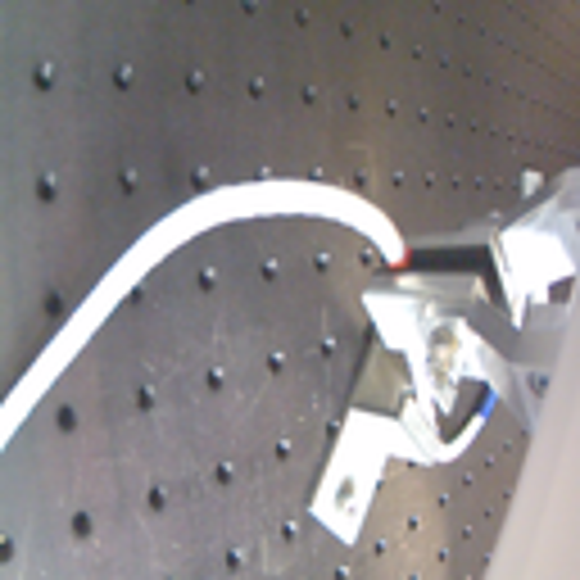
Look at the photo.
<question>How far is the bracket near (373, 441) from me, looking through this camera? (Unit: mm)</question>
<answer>It's about 195 mm away.</answer>
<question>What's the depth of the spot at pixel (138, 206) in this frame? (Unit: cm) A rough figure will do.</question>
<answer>Close to 14 cm.</answer>
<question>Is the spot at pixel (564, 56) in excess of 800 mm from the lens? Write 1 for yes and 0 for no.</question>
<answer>0</answer>
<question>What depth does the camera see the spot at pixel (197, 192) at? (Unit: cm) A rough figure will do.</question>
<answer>Its depth is about 15 cm.</answer>
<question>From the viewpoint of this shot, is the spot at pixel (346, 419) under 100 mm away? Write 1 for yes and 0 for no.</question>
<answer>0</answer>
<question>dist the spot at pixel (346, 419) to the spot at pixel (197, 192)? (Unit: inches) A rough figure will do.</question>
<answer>About 4 in apart.</answer>
